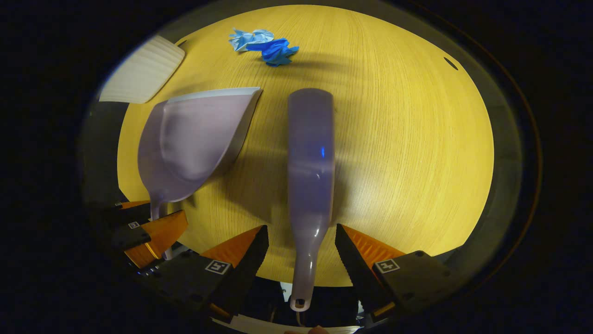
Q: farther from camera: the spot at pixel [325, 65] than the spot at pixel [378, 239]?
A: No.
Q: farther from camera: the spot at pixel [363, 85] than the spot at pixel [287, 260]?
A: No.
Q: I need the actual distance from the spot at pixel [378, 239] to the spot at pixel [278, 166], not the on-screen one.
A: About 17.5 centimeters apart.
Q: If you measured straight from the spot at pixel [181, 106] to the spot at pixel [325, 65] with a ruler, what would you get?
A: Roughly 22.3 centimeters in a straight line.
